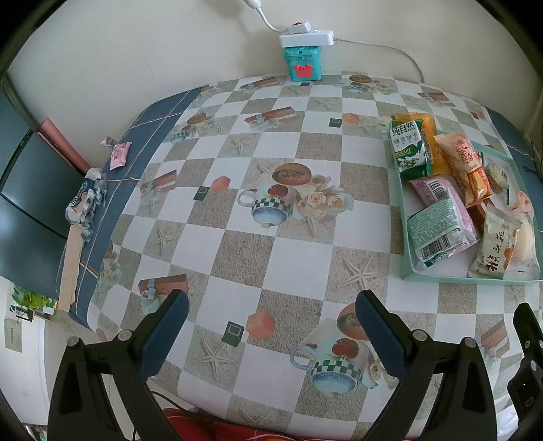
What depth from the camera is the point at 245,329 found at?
0.20 meters

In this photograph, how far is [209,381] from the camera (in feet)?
0.60

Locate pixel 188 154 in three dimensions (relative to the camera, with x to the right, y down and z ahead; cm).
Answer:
(-15.5, -14.9, 35.2)

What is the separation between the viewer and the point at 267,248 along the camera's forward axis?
23.9 cm

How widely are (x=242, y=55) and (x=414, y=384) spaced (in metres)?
0.64

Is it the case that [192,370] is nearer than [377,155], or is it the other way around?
[192,370]

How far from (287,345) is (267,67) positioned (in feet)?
1.98

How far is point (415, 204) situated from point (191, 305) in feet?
0.99

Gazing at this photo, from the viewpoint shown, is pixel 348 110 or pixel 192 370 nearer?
pixel 192 370

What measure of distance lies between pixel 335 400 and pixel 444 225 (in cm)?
20.1

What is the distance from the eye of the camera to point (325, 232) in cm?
23.0

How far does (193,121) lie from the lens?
404 mm

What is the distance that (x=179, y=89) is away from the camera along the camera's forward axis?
521 millimetres

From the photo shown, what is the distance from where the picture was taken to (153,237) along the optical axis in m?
0.29

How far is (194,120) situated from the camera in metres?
0.41

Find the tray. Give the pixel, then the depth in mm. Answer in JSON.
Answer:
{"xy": [406, 237], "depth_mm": 176}

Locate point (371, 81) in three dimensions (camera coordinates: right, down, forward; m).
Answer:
(0.234, -0.352, 0.344)
